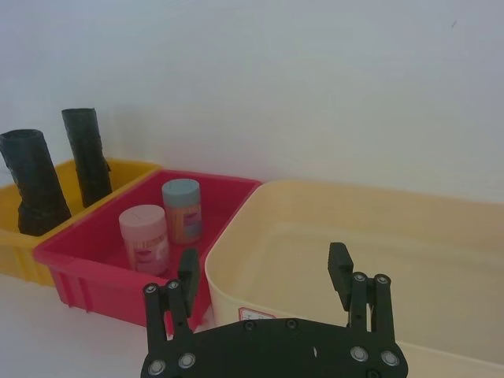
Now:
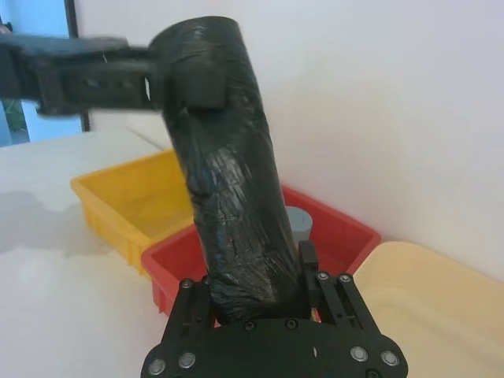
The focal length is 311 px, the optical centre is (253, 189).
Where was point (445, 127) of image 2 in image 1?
[275, 78]
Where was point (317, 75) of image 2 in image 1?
[167, 63]
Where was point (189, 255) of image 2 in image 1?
[88, 247]
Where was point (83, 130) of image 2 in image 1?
out of view
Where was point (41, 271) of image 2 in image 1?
out of view
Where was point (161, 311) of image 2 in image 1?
[71, 305]
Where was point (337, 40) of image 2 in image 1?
[173, 29]
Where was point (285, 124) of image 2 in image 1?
[154, 114]
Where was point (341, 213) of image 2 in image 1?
[225, 176]
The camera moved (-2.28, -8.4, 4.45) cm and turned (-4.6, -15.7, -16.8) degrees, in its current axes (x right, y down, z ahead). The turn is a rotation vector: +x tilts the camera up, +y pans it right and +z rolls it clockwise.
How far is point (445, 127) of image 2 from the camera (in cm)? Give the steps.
Match in image 1: (275, 78)
Lens distortion: small
With the camera's turn undone = (275, 78) rotated by (4.6, 15.7, 16.8) degrees = (405, 65)
Parallax in y = 65 − 127 = -62 px
Pixels from centre = 65 − 189 = -124 px
Depth = (focal length × move down − pixels from centre × move ahead) / parallax = (311 × (-8.4) − (-124) × 4.45) / (-62) = (-2612.4 − (-551.8)) / (-62) = -2060.6 / (-62) = 33.2 cm
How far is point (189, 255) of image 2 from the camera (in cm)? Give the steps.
Match in image 1: (88, 247)
Lens distortion: small
With the camera's turn undone = (88, 247) rotated by (4.6, 15.7, 16.8) degrees = (180, 184)
Parallax in y = 184 − 255 = -71 px
Pixels from centre = 184 − 189 = -5 px
Depth = (focal length × move down − pixels from centre × move ahead) / parallax = (311 × (-8.4) − (-5) × 4.45) / (-71) = (-2612.4 − (-22.25)) / (-71) = -2590.15 / (-71) = 36.5 cm
